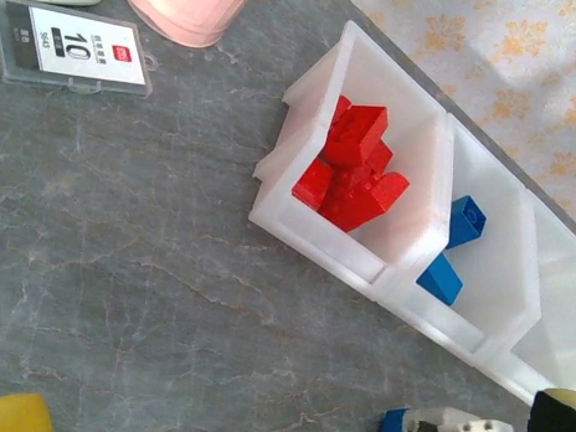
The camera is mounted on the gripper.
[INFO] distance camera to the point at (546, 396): 8.7 cm.
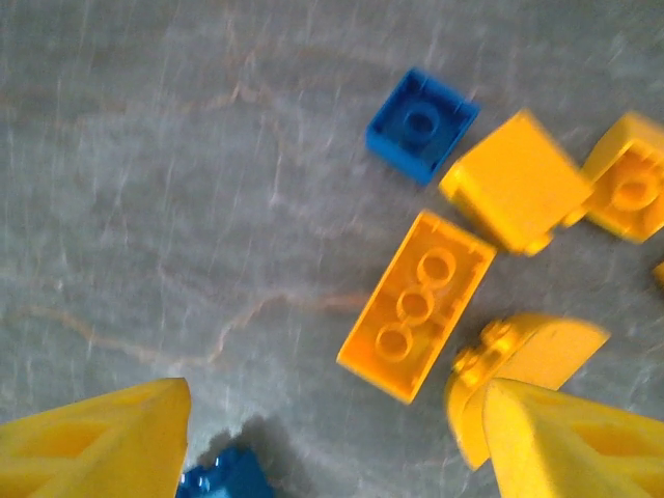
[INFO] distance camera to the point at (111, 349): 18.2 cm.
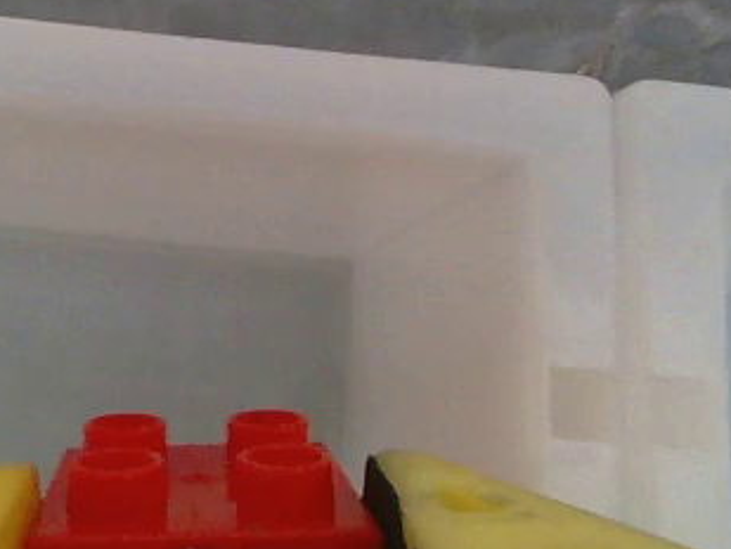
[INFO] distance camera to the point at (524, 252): 12.2 cm.
